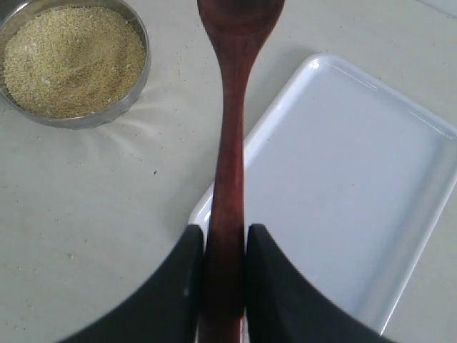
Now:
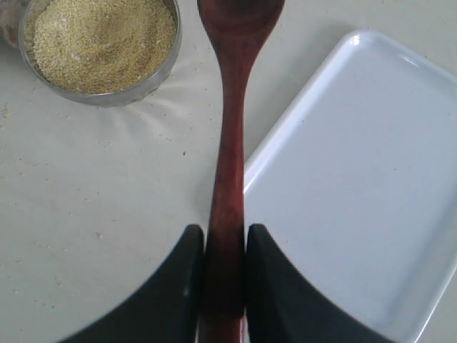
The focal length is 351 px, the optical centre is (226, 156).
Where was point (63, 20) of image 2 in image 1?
[34, 44]
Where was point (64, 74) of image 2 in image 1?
[34, 98]
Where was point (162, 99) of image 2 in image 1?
[133, 120]
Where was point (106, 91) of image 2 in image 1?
[77, 114]
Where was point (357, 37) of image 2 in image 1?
[316, 61]
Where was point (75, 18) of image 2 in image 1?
[45, 42]
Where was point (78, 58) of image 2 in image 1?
[48, 81]
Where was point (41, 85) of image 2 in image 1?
[11, 107]
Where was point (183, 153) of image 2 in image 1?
[154, 173]
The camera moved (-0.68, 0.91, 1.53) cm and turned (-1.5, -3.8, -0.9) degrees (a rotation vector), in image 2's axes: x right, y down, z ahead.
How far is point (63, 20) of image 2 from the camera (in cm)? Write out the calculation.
In image 1: (34, 44)
Lens distortion: small
Without the rotation = (34, 44) rotated by (1.5, 3.8, 0.9) degrees = (64, 35)
Parallax in y = 35 - 20 = 15 px
Pixels from centre = 35 - 156 = -121 px
Depth = (focal length * move down - pixels from centre * move ahead) / parallax = (351 * 0.91 - (-121) * 1.53) / 15 = (319.41 - (-185.13)) / 15 = 504.54 / 15 = 33.6 cm
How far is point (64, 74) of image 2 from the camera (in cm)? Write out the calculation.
In image 1: (34, 98)
Lens distortion: small
Without the rotation = (34, 98) rotated by (1.5, 3.8, 0.9) degrees = (63, 88)
Parallax in y = 88 - 74 = 14 px
Pixels from centre = 88 - 156 = -68 px
Depth = (focal length * move down - pixels from centre * move ahead) / parallax = (351 * 0.91 - (-68) * 1.53) / 14 = (319.41 - (-104.04)) / 14 = 423.45 / 14 = 30.2 cm
